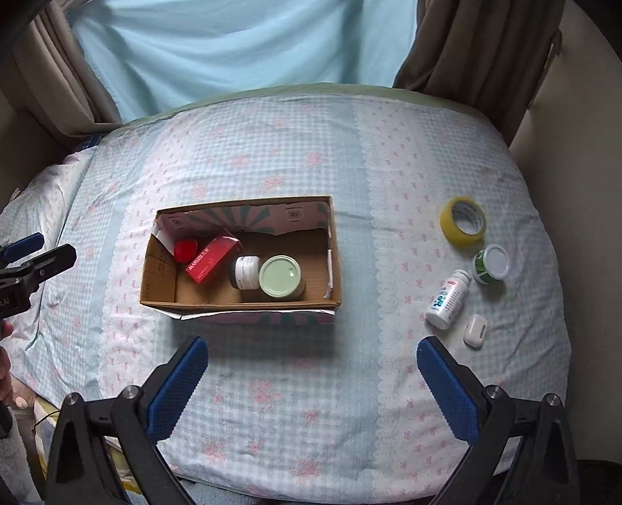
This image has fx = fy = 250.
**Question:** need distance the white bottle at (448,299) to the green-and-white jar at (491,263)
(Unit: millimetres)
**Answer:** 117 millimetres

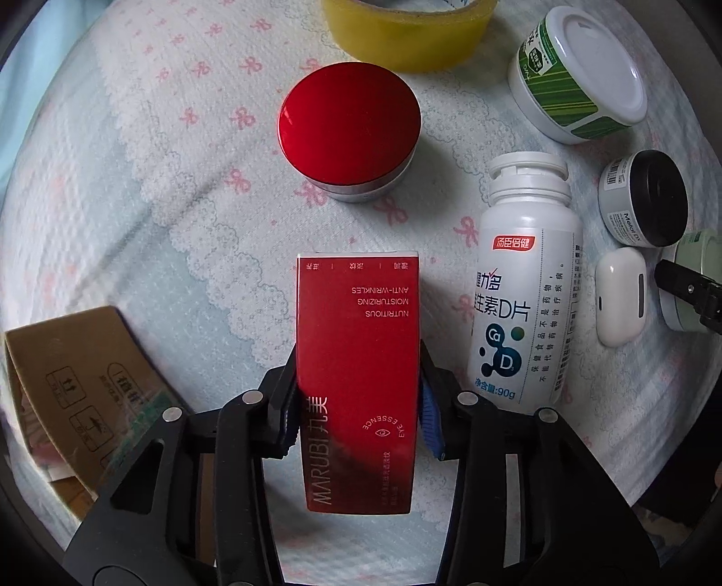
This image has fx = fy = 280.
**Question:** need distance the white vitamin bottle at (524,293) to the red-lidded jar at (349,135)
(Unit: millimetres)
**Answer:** 83 millimetres

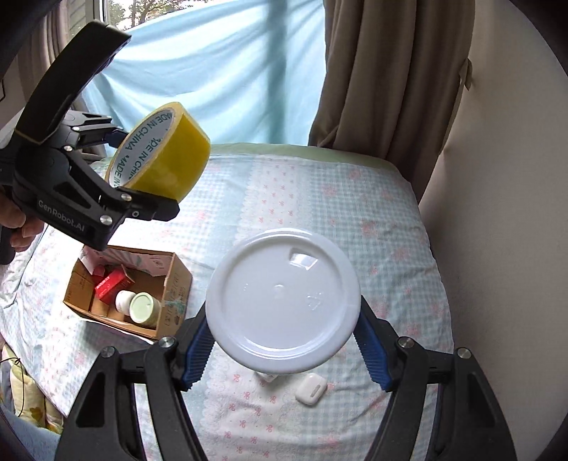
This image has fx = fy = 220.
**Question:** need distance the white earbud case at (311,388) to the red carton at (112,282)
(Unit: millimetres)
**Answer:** 484 millimetres

